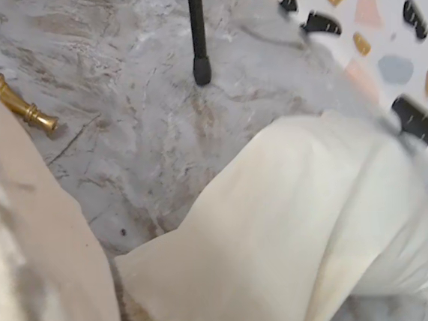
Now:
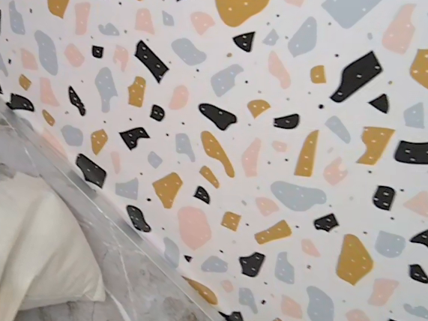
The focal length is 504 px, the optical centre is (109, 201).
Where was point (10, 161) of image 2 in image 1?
[308, 95]
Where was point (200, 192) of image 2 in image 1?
out of view
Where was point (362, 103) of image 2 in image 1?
out of view
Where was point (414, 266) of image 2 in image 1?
out of view
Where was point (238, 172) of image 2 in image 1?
out of view
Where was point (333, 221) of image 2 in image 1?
out of view
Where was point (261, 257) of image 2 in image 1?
out of view
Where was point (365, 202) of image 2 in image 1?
out of view
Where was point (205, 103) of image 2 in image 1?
out of view
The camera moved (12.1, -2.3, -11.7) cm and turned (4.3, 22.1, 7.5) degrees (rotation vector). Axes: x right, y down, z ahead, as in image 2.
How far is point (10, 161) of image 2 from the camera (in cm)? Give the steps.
Match in image 1: (308, 95)
Lens distortion: small, but non-square pixels can throw off triangulation
Depth by eye ≈ 71.1 cm
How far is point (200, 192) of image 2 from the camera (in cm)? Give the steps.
Match in image 1: out of view, so can't triangulate
Depth by eye ≈ 67.9 cm
